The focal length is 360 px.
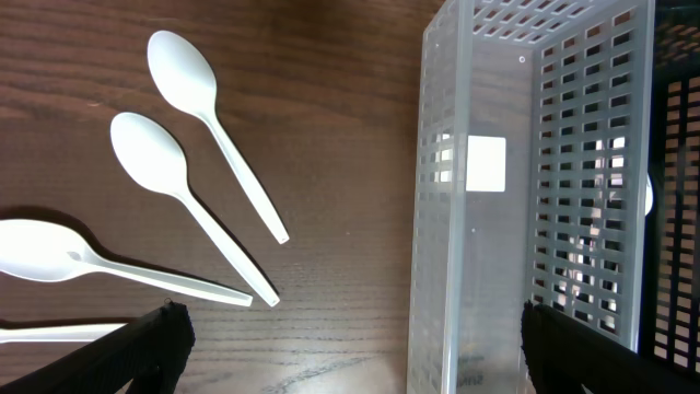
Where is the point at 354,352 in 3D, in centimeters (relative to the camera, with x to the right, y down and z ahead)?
(0.1, 12.2, 27.8)

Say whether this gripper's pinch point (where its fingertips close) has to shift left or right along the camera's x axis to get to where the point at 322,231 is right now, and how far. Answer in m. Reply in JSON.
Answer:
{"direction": "left", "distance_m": 0.023}

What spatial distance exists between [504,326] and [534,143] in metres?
0.159

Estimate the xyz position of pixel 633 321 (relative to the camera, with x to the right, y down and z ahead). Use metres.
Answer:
(0.173, 0.076, 0.216)

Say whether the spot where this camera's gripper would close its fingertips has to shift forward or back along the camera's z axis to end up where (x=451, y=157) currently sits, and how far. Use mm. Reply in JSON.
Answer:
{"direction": "forward", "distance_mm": 110}

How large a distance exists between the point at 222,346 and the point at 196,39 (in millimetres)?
218

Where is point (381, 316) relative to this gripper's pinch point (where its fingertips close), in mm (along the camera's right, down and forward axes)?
(23, 61, 186)

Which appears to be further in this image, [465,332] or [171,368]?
[465,332]

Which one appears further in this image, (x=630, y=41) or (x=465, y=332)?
(x=465, y=332)

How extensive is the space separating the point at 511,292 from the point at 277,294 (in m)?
0.197

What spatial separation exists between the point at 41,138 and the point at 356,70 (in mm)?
217

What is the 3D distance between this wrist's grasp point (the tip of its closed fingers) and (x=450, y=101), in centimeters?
15.9

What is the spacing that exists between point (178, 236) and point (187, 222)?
11 millimetres

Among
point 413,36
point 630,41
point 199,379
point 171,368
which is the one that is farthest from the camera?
point 413,36

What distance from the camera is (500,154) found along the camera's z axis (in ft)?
0.980

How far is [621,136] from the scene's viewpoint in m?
0.228

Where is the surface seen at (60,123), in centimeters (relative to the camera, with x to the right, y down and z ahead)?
(-19.1, -4.9, 23.0)

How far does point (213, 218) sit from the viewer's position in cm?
25.2

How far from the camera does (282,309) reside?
264 mm

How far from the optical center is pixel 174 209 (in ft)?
0.807

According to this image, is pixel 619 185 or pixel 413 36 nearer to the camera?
pixel 619 185

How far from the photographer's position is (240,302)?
0.843 ft

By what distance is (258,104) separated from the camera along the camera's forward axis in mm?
257

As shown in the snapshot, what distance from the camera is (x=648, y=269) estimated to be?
31.5 centimetres

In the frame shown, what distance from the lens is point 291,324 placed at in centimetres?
26.6

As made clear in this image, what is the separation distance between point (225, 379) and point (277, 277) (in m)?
0.082

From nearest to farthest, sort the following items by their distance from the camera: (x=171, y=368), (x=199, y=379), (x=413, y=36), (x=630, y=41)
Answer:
(x=171, y=368) → (x=630, y=41) → (x=199, y=379) → (x=413, y=36)
